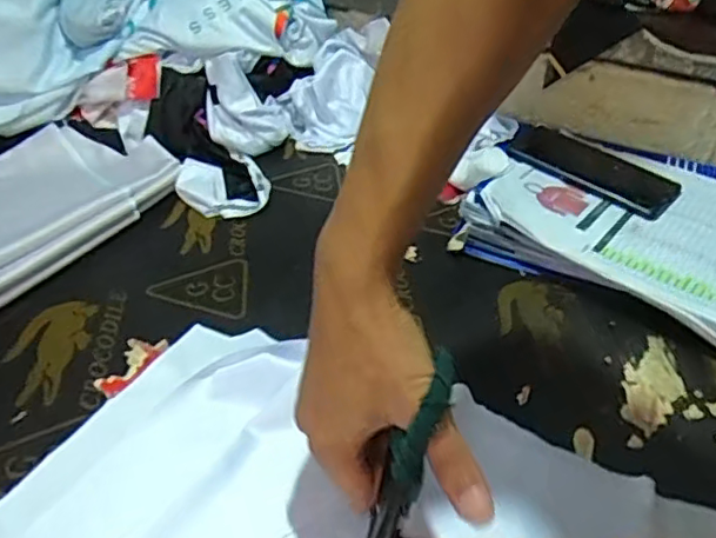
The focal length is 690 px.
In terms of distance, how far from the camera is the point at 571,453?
47.9 centimetres

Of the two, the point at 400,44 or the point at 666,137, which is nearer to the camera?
the point at 400,44

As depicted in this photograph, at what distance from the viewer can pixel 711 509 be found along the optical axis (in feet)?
1.481

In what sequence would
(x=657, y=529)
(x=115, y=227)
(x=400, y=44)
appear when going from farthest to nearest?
1. (x=115, y=227)
2. (x=657, y=529)
3. (x=400, y=44)

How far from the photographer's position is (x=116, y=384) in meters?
0.515

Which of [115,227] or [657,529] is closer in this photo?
[657,529]

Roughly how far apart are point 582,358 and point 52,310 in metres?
0.432

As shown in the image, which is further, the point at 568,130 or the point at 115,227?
the point at 568,130

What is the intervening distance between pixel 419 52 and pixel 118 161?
0.483 m

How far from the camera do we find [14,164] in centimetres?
69.6

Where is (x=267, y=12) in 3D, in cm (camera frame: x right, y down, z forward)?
(-10.5, -29.7, 77.6)

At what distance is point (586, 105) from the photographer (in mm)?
771

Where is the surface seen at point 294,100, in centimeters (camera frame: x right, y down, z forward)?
(-7.5, -20.0, 80.5)

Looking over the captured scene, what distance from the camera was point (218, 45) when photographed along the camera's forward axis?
2.490 feet

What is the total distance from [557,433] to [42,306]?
41.5 cm

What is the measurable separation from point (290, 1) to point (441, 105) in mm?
510

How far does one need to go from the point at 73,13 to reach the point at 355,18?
31.9cm

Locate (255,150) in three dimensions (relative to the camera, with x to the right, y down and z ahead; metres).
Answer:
(-0.117, -0.136, 0.779)

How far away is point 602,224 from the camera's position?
25.50 inches

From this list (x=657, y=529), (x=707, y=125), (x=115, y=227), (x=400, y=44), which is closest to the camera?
(x=400, y=44)

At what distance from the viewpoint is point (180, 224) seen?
673 mm

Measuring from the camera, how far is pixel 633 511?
441 mm

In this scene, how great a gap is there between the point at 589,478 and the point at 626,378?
111 mm
